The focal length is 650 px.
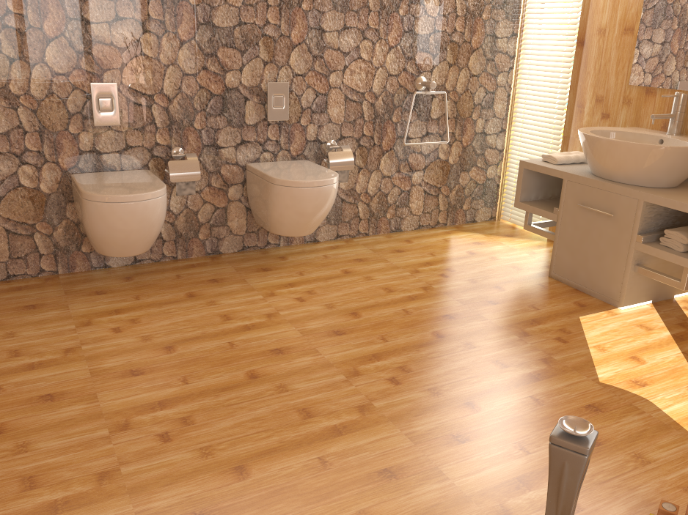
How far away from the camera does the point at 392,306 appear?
9.93 feet

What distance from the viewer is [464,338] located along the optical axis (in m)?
2.74

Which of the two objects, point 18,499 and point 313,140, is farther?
point 313,140

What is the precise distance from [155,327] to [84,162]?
3.17 feet

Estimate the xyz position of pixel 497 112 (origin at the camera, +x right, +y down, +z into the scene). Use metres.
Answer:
(0.99, -0.94, 4.21)

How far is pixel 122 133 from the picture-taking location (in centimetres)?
317

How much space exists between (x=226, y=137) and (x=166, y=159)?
1.10ft

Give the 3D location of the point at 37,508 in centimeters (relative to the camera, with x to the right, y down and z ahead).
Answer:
(-80, 66, 168)

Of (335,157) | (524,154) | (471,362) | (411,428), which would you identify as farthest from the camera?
(524,154)

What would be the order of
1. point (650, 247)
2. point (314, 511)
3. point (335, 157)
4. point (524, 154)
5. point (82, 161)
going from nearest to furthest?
point (314, 511) → point (650, 247) → point (82, 161) → point (335, 157) → point (524, 154)

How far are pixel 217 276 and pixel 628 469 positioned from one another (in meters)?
2.10

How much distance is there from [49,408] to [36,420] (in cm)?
7

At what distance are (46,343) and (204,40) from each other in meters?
1.63

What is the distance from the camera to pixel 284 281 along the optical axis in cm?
328

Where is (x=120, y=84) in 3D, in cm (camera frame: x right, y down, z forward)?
(-106, -82, 310)

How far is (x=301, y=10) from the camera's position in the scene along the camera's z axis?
134 inches

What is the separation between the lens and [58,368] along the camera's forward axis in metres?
2.38

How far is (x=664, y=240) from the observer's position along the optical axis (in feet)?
9.57

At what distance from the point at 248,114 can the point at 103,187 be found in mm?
906

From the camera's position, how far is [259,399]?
7.30 feet

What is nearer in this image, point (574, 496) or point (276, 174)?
point (574, 496)

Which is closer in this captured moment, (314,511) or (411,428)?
(314,511)

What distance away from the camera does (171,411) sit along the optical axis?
7.01ft
